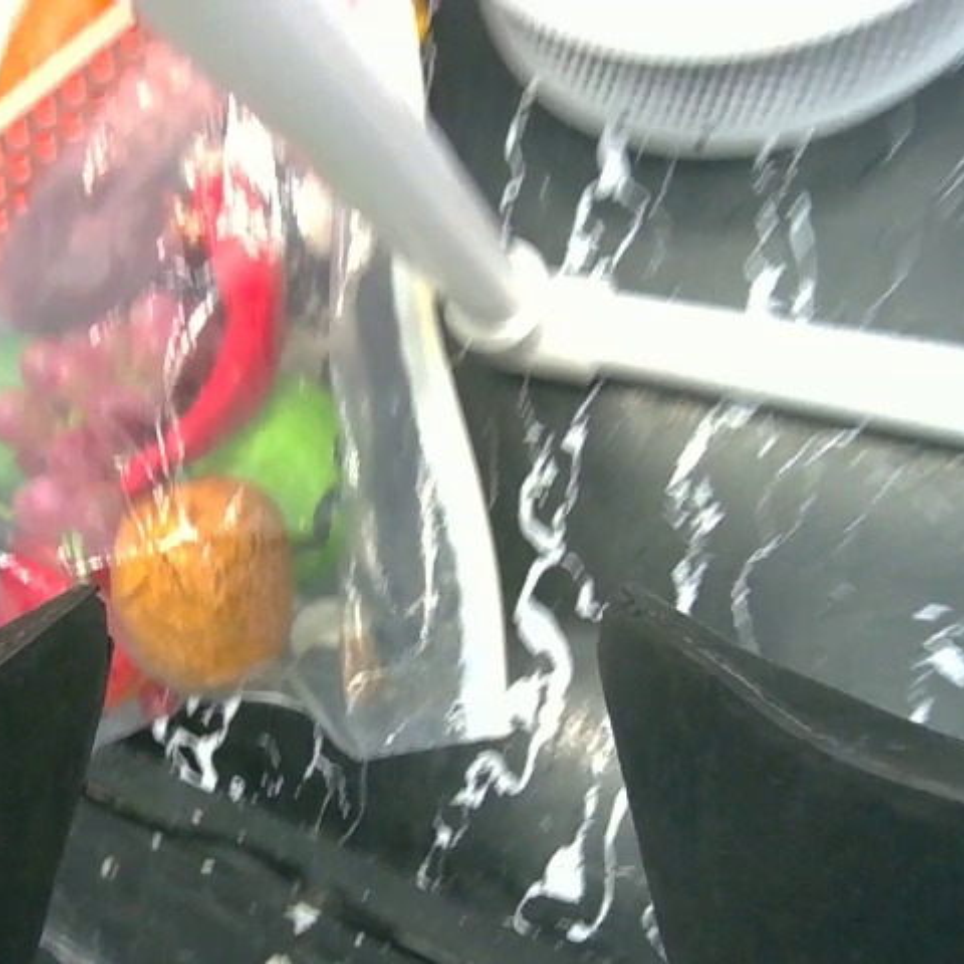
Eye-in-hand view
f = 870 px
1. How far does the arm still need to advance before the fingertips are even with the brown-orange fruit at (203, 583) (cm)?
5.6 cm
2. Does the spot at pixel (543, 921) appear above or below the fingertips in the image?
Below
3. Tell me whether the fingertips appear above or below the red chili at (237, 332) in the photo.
Below
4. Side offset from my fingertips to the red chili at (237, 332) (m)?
0.037 m left
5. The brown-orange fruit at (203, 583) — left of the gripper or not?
Yes
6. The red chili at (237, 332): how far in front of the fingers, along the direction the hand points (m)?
0.139 m
